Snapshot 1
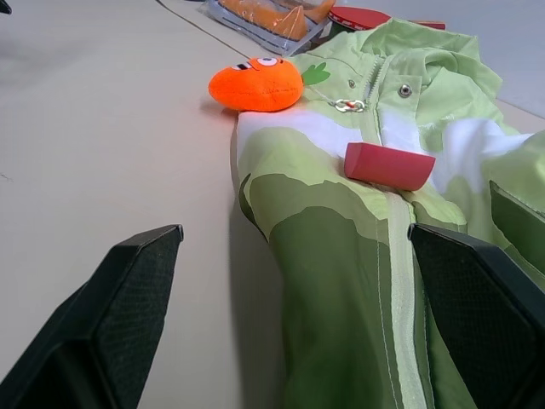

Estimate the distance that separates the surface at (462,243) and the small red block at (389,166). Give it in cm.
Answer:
13.1
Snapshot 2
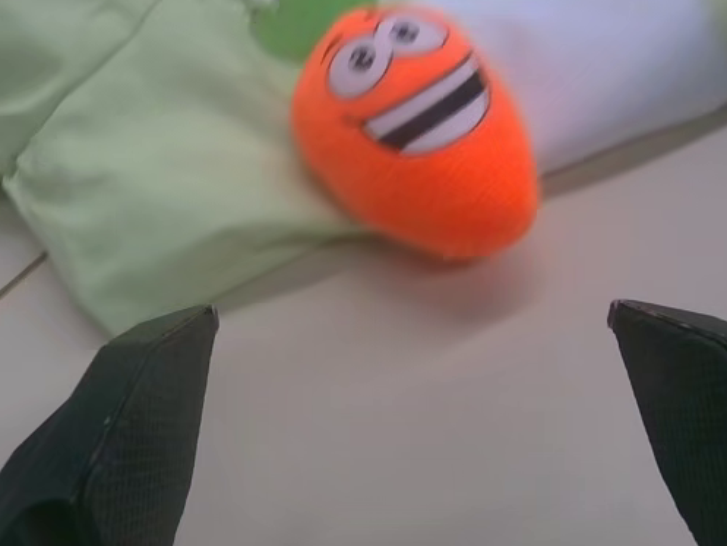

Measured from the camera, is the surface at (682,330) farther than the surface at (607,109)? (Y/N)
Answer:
N
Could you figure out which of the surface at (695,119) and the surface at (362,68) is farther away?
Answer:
surface at (695,119)
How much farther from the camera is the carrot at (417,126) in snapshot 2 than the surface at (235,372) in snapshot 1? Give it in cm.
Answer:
2.2
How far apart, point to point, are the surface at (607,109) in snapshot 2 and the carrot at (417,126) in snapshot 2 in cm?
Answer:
8.7
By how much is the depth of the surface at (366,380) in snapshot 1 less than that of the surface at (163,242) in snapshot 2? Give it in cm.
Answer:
8.0
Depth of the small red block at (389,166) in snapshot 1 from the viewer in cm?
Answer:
19.9
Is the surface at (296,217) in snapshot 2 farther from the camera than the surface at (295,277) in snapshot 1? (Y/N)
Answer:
Y
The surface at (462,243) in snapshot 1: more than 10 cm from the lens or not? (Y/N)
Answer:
N
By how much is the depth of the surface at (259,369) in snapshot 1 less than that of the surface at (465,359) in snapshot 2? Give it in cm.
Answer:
2.3
